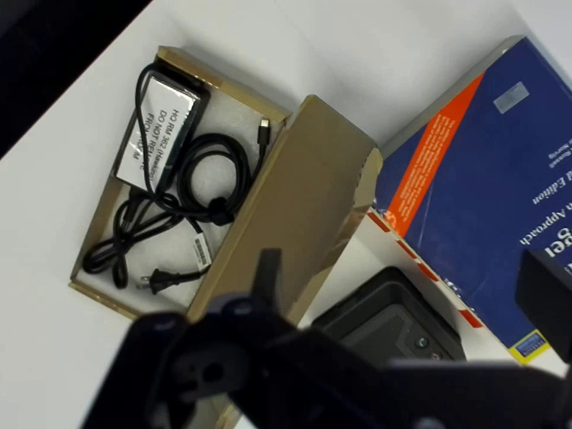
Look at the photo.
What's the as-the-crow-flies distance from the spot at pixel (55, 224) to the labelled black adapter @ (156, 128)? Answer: A straight line from the spot at pixel (55, 224) to the labelled black adapter @ (156, 128) would be 19.2 cm long.
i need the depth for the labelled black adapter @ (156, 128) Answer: The estimated depth of the labelled black adapter @ (156, 128) from the camera is 39.4 cm.
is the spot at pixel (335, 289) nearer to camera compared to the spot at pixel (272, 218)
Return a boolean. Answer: false
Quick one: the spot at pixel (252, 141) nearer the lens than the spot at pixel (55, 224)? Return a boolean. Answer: true
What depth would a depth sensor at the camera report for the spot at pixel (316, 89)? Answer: The spot at pixel (316, 89) appears at a camera distance of 40.7 cm.
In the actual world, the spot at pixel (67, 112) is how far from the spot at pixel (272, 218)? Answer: Measured in 3D, the distance from the spot at pixel (67, 112) to the spot at pixel (272, 218) is 24.7 cm.
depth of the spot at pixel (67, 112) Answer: The distance from the camera to the spot at pixel (67, 112) is 45.4 cm.
